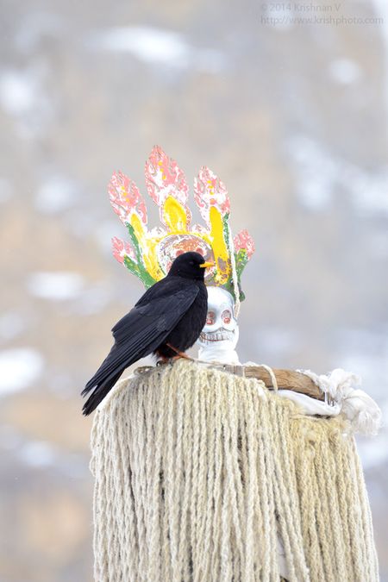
Query: Test: the black bird width greater than 0.2 m?
Result: Nope
Query: What's the camera depth reading for the white skull mask? [meters] Round it.
Result: The white skull mask appears at a camera distance of 2.2 m.
Query: width check, the painted flame crown vs 0.1 m: is it wider
Result: Yep
Query: real length of the black bird? [meters] Round it.
Result: End to end, the black bird spans about 0.3 m.
Query: How far into the scene is the black bird, counting from the camera? [meters] Round it.
Result: Measured from the camera, the black bird is 2.0 m away.
Query: For the log: distance between the white skull mask located at (219,328) and the painted flame crown located at (176,223)? [meters] Round it.
Result: The estimated distance from the painted flame crown located at (176,223) to the white skull mask located at (219,328) is 0.2 m.
